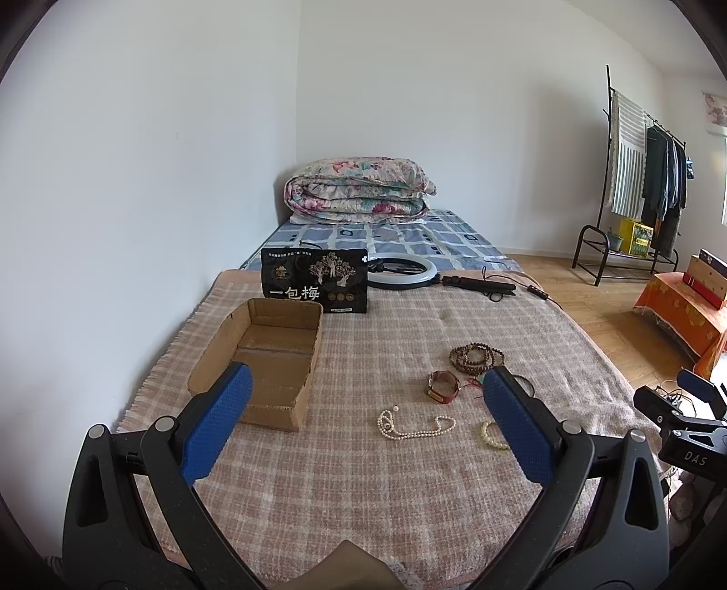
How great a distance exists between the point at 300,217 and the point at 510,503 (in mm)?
1357

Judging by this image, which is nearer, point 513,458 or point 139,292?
point 513,458

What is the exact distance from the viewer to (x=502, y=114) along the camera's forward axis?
4.919 ft

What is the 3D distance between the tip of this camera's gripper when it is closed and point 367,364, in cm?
36.4

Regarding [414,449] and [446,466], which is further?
[414,449]

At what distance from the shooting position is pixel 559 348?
49.3 cm

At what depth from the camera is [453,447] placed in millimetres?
324

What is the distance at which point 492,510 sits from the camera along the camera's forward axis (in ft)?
0.754

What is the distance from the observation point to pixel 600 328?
42.19 inches

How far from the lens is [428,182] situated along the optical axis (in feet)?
4.304

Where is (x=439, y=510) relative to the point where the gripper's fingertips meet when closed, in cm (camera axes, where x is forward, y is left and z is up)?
(11.2, -8.8, -23.0)

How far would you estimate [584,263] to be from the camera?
6.001 ft

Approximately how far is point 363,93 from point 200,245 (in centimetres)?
144.5

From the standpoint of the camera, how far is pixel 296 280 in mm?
603

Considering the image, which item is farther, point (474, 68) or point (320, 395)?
point (474, 68)

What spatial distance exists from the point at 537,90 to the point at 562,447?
2.334 meters

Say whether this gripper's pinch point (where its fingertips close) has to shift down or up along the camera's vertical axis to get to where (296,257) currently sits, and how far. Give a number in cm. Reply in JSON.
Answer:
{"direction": "up", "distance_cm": 9.8}

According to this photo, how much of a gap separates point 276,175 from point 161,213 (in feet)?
2.919

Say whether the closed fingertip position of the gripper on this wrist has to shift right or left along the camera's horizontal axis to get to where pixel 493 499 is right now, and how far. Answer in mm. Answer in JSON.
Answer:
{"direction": "right", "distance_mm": 160}

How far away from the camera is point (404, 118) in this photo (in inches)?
60.77

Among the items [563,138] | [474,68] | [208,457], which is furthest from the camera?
[563,138]

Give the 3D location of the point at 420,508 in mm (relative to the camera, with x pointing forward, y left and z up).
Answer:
(248, -66, -261)

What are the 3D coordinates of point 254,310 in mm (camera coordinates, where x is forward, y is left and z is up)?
(551, 229, -50)

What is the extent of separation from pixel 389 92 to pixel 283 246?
1229mm

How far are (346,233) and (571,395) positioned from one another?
1.045 meters

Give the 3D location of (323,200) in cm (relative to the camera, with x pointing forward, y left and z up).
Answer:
(130.9, 20.0, 41.5)

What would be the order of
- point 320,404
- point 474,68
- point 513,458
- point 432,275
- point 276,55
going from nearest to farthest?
point 513,458 → point 320,404 → point 432,275 → point 276,55 → point 474,68
